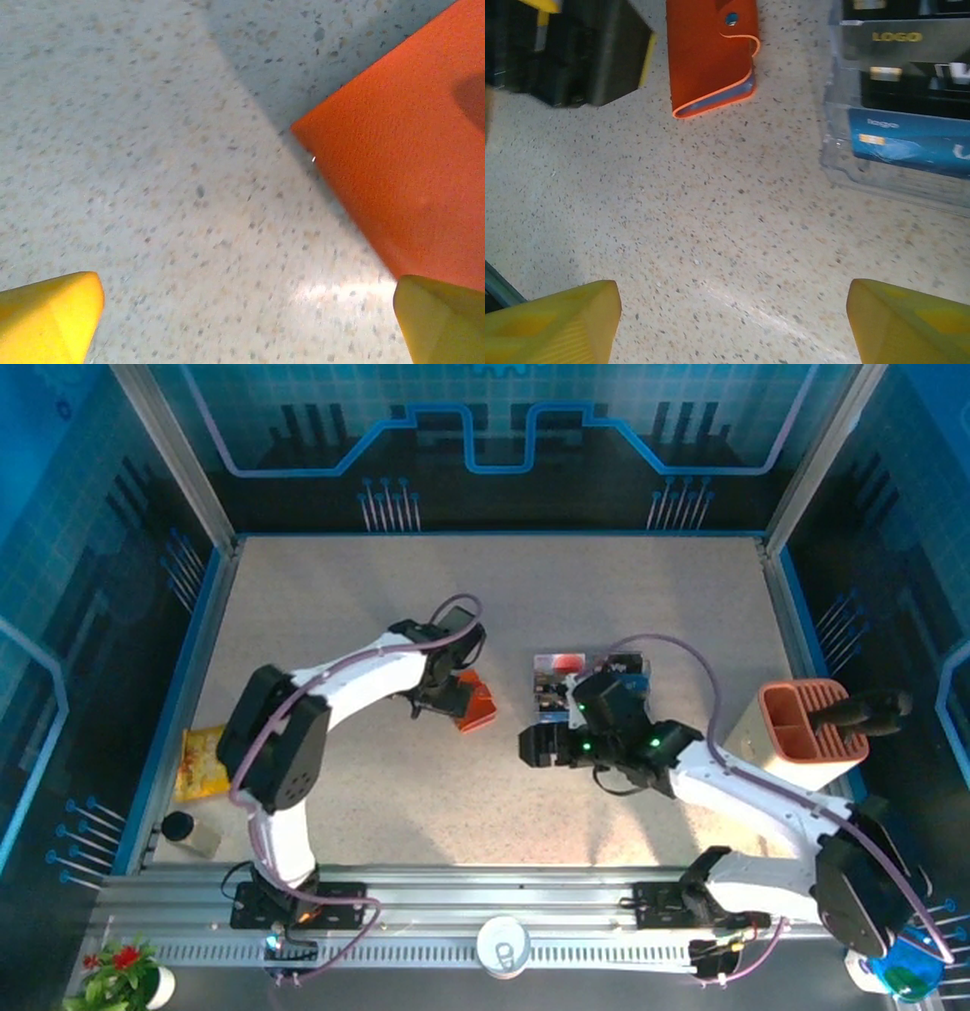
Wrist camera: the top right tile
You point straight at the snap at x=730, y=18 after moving 0.1 cm to the left and 8.5 cm up.
